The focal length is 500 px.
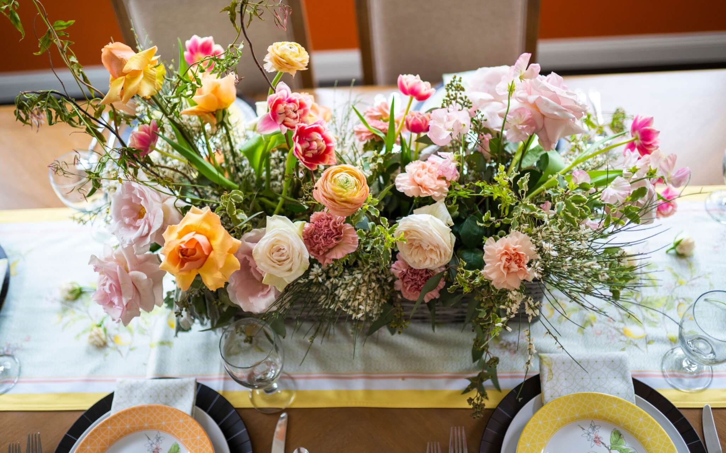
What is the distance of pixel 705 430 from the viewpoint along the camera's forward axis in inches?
30.9

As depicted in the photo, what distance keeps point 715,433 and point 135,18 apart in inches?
66.9

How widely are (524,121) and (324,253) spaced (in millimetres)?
332

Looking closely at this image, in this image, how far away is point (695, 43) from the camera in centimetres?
254

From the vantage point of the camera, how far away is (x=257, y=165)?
33.6 inches

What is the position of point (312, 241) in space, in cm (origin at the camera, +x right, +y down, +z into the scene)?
(-7, 2, 70)

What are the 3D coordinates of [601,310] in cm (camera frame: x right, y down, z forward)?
(45, 16, 95)

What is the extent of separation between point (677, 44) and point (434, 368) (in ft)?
8.26

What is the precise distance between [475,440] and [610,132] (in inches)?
33.4

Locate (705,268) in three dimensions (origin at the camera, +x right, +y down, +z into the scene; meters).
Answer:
(0.68, 0.08, 1.00)

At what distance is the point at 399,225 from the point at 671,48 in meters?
2.61

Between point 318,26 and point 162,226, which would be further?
point 318,26

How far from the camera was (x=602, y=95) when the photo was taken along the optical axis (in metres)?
1.33

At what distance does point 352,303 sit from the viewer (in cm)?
76

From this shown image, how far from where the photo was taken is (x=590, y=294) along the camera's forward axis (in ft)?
2.42

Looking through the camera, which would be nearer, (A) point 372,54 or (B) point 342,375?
(B) point 342,375

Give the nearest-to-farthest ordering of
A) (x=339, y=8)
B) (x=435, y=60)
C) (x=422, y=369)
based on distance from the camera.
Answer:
(x=422, y=369)
(x=435, y=60)
(x=339, y=8)

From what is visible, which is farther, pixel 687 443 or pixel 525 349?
pixel 525 349

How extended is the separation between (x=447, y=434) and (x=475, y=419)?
0.05m

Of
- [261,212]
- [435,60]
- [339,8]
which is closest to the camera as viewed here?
[261,212]

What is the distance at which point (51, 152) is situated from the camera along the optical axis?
4.43ft

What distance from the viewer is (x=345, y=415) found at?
0.87 meters

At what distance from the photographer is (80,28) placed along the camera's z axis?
2586 millimetres
